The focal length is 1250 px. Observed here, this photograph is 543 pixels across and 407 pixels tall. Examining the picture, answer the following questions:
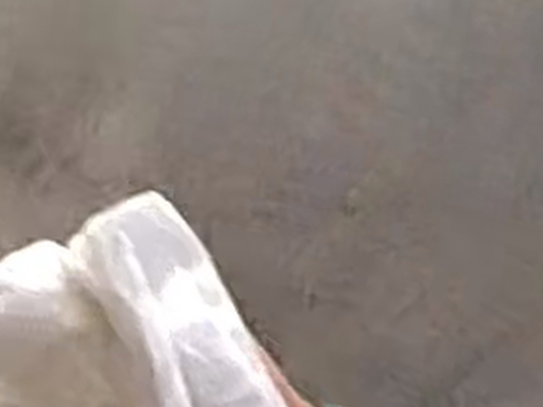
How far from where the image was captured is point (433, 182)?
3.820ft

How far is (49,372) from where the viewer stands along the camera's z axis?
0.551 m

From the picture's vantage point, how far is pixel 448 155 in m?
1.168

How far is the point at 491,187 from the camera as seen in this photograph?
118.2 centimetres

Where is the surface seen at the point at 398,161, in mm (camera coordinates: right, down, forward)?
(112, -39, 1155)

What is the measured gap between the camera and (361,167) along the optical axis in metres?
1.145

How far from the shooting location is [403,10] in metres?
1.151

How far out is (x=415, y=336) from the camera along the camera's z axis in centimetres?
115.8

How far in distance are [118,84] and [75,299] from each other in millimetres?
554

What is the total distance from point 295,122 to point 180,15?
0.141m

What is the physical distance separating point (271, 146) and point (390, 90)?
0.397 feet

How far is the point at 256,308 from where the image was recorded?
44.13 inches

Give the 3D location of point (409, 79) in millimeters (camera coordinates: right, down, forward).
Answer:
(123, -113, 1154)

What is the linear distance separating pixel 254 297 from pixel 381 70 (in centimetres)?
23.5

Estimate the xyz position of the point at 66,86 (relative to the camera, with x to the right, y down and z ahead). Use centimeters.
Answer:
(-17.8, -10.1, 107.2)

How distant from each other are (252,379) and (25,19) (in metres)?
0.623

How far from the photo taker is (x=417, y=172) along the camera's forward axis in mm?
1161

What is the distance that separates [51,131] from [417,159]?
1.092ft
